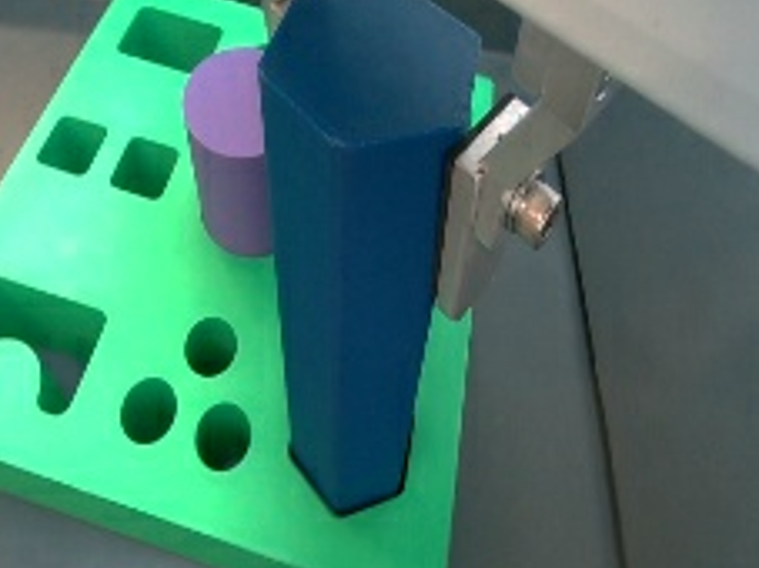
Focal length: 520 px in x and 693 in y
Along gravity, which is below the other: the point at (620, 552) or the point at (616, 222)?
The one that's lower is the point at (620, 552).
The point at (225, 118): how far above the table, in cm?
The point at (225, 118) is 9.9 cm above the table.
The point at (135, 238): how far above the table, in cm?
The point at (135, 238) is 5.0 cm above the table.
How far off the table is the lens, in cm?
The lens's height over the table is 25.1 cm.
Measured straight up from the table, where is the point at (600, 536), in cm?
Relative to the table, the height of the point at (600, 536) is 0.0 cm.
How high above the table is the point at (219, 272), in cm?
Measured up from the table, the point at (219, 272) is at 4.9 cm.
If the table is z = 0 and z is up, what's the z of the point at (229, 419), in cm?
The point at (229, 419) is 4.0 cm above the table.
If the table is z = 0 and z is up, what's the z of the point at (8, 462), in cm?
The point at (8, 462) is 4.9 cm above the table.
